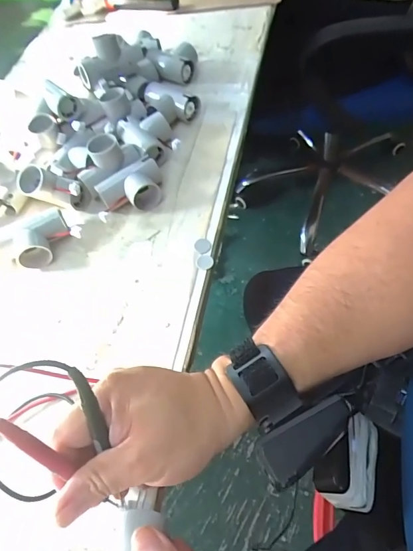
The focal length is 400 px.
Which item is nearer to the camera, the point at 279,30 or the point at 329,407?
the point at 329,407

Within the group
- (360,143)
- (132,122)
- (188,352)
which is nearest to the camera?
(188,352)

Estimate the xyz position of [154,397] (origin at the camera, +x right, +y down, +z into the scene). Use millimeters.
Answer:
(-33, 77, 250)

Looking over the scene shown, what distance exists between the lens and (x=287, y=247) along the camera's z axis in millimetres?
1329

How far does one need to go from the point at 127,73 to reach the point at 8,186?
23.6 cm

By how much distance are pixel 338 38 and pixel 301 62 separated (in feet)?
0.299

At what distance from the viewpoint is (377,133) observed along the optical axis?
1319mm

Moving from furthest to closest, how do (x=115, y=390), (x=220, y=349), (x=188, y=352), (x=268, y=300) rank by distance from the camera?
(x=220, y=349) > (x=268, y=300) > (x=188, y=352) > (x=115, y=390)

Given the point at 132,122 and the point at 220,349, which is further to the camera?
the point at 220,349

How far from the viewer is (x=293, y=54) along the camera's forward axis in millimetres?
786

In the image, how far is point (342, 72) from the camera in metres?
0.823

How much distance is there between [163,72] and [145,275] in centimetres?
35.8

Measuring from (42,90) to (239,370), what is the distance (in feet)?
1.518

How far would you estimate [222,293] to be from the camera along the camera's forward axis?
1.280 metres

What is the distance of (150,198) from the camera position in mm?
462

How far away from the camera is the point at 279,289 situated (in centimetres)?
68.3

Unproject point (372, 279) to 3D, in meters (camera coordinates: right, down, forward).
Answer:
(0.113, 0.002, 0.270)

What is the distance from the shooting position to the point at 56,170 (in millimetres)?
446

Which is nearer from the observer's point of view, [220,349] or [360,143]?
[220,349]

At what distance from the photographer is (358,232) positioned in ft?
0.954

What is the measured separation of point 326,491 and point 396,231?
190mm

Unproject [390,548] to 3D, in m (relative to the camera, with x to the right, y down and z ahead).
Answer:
(0.143, 0.212, 0.308)

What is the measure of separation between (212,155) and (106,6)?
1.691 feet
